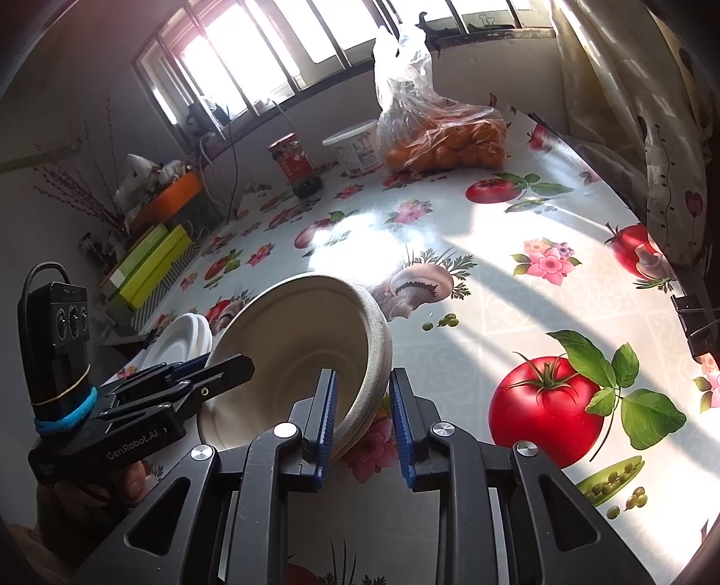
Quick one: depth of the spot at pixel (456, 253)?

232 millimetres

Quick one: depth of the spot at pixel (222, 190)?

747 millimetres

Quick one: depth of the spot at pixel (393, 155)?

396 millimetres

Quick one: depth of the spot at pixel (521, 275)?

184 millimetres

